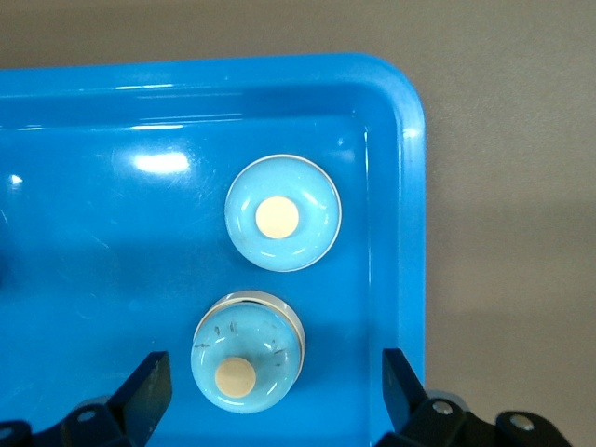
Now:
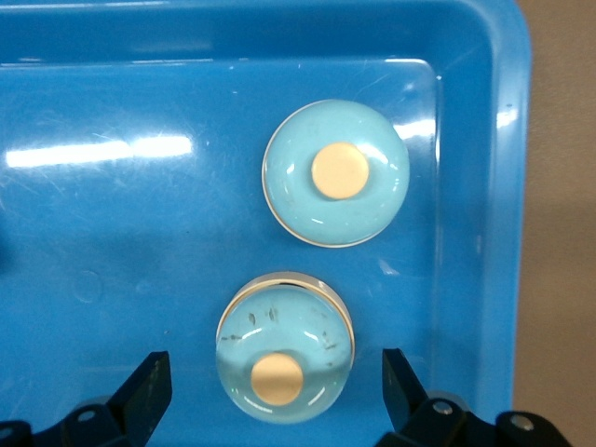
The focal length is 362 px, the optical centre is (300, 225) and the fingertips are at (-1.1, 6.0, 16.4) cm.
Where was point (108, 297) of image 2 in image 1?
[105, 314]
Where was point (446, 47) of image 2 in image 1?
[368, 112]
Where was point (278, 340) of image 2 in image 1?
[236, 347]
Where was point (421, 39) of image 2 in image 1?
[351, 105]
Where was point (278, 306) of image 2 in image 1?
[237, 320]
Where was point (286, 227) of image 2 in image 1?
[245, 257]
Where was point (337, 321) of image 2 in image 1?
[285, 330]
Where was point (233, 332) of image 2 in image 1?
[203, 342]
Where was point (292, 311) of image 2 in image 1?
[248, 324]
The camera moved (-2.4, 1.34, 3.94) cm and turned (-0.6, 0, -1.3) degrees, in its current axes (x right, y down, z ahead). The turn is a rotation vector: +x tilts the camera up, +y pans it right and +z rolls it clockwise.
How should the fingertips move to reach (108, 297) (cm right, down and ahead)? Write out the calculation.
In image 1: (105, 314)
Lens distortion: small
With the camera's turn undone = (105, 314) rotated by (0.6, 0, 1.3) degrees = (104, 306)
Disparity in y = 306 − 297 = 9 px, too small to triangulate
Depth by eye ≈ 18.0 cm
Right of the camera = (x − centre x) × depth ÷ focal length = (108 − 300) × 18.0 ÷ 362 = -9.5 cm
Down from the camera = (y − centre y) × depth ÷ focal length = (297 − 225) × 18.0 ÷ 362 = 3.6 cm
Offset = (right, down, depth) − fingertips = (-9.5, 3.6, 18.0) − (-1.1, 6.0, 16.4) = (-8.4, -2.4, 1.6) cm
Between the fingers? no
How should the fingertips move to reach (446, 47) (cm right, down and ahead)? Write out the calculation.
In image 1: (368, 112)
Lens distortion: small
With the camera's turn undone = (368, 112) rotated by (0.6, 0, 1.3) degrees = (371, 109)
Disparity in x = 371 − 446 = -75 px
Pixels from centre = 371 − 300 = 71 px
Depth = (focal length × move right − pixels from centre × move ahead) ÷ disparity = (362 × (-2.4) − 71 × 3.94) ÷ (-75) = (-868.8 − 279.74) ÷ (-75) = -1148.54 ÷ (-75) = 15.3 cm
Right of the camera ≈ 6.3 cm
Down from the camera ≈ -7.6 cm
Offset = (right, down, depth) − fingertips = (6.3, -7.6, 15.3) − (-1.1, 6.0, 16.4) = (7.4, -13.6, -1.1) cm
Between the fingers? no
